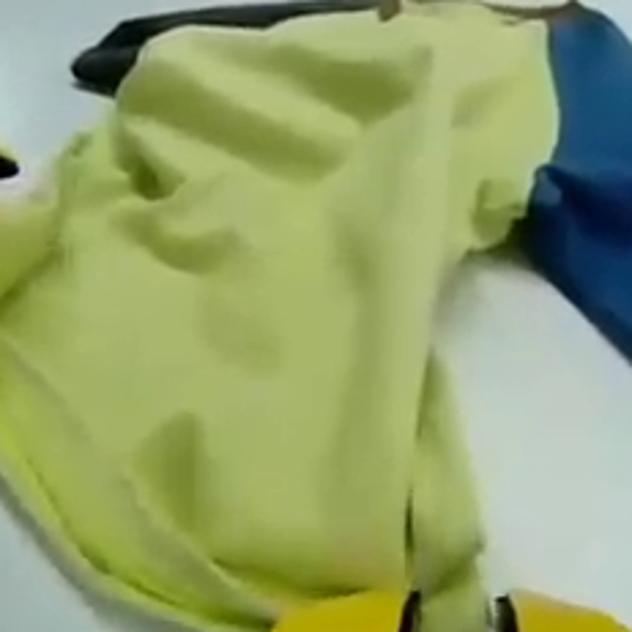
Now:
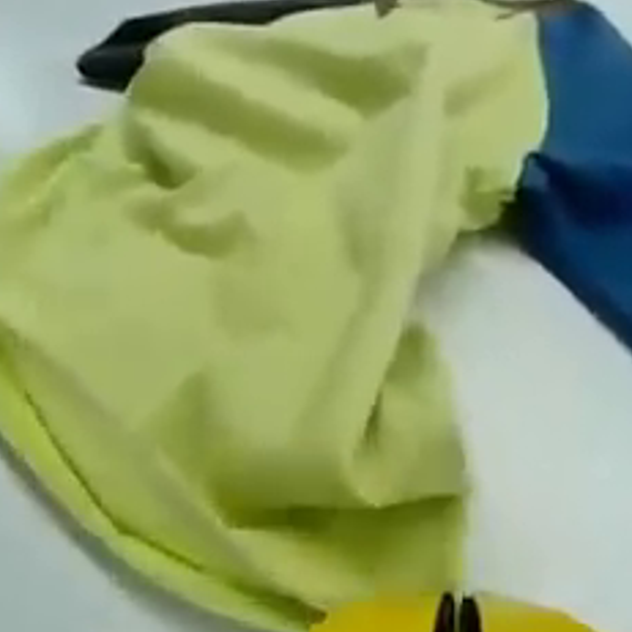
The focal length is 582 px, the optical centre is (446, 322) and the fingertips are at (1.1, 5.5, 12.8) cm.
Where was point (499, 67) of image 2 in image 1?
[507, 75]
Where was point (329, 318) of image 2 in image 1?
[326, 341]
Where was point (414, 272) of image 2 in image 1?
[425, 292]
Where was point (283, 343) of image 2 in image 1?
[275, 366]
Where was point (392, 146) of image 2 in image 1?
[394, 156]
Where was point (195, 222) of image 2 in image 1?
[182, 235]
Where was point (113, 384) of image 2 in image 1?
[91, 405]
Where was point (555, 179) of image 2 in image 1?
[568, 194]
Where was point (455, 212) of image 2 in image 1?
[464, 228]
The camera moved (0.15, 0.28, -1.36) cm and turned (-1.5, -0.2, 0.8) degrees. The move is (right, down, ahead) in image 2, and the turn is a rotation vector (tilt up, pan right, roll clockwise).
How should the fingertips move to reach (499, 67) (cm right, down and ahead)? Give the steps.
In image 1: (507, 75)
Lens distortion: too large to triangulate
Depth ≈ 24.9 cm
Right of the camera ≈ 2.4 cm
Down from the camera ≈ -11.8 cm
From the fingertips = (right, down, depth) - fingertips = (2.4, -11.8, 24.9) - (1.1, 5.5, 12.8) = (1.3, -17.3, 12.1) cm
Between the fingers? no
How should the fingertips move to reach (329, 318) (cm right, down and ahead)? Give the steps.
In image 1: (326, 341)
Lens distortion: small
With the camera's turn undone = (326, 341) rotated by (1.5, 0.2, -0.8) degrees = (328, 327)
Shift in y = 327 - 318 = 9 px, too small to triangulate
Depth ≈ 16.9 cm
Right of the camera = (x - centre x) * depth / focal length = (329 - 446) * 16.9 / 582 = -3.4 cm
Down from the camera = (y - centre y) * depth / focal length = (318 - 322) * 16.9 / 582 = -0.1 cm
From the fingertips = (right, down, depth) - fingertips = (-3.4, -0.1, 16.9) - (1.1, 5.5, 12.8) = (-4.5, -5.6, 4.1) cm
Between the fingers? no
